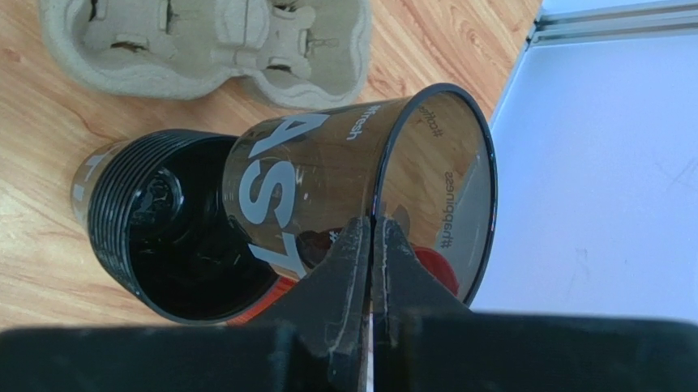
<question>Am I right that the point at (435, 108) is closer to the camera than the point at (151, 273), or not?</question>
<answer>Yes.</answer>
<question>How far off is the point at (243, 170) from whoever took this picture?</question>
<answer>Close to 202 millimetres.</answer>
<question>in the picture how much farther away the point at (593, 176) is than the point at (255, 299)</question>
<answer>The point at (593, 176) sits 290 millimetres further back.</answer>
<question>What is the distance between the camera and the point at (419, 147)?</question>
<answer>I'd say 198 millimetres.</answer>
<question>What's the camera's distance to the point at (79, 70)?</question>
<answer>Somewhere near 267 millimetres.</answer>
